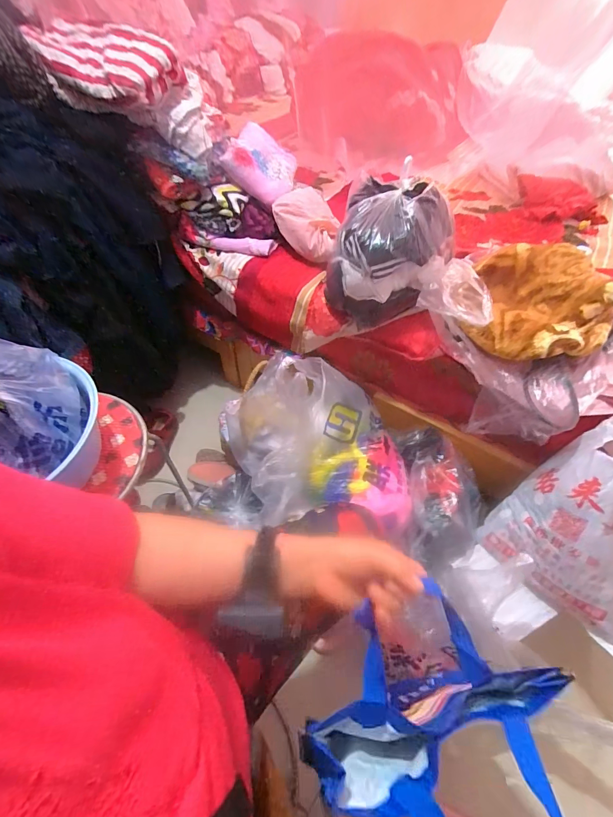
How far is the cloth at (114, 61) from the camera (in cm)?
71.3
